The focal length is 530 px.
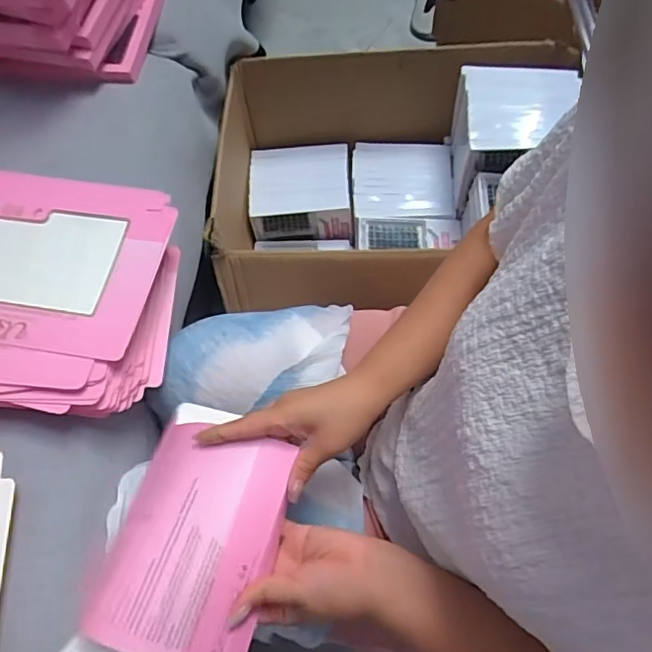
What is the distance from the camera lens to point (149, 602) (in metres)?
0.392

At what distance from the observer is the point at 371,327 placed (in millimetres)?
646

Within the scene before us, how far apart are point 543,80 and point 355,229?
36.6 cm

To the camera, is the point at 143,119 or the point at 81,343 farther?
the point at 143,119

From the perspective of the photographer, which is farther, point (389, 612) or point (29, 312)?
point (29, 312)

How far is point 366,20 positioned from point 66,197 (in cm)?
115.6

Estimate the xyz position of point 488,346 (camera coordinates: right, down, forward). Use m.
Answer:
(0.095, 0.012, 0.307)

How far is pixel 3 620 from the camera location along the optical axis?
17.69 inches

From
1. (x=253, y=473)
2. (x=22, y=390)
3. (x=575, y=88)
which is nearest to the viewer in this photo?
(x=253, y=473)

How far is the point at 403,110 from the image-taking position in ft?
2.961

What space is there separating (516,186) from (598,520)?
0.824ft

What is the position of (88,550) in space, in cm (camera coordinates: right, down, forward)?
(-22.5, 21.3, 50.6)

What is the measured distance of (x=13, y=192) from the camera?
1.876ft

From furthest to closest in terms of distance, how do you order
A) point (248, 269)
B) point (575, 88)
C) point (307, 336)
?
point (575, 88) → point (248, 269) → point (307, 336)

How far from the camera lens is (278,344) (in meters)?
0.558

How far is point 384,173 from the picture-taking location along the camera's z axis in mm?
950

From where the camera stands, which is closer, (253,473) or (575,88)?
(253,473)

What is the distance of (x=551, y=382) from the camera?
284 mm

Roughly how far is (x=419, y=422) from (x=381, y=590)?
0.424 ft

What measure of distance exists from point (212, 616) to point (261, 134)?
2.521 ft

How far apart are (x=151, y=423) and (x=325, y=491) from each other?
0.192 m

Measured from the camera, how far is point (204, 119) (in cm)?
80.7

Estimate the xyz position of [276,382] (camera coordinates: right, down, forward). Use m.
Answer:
(-0.051, 0.059, 0.551)
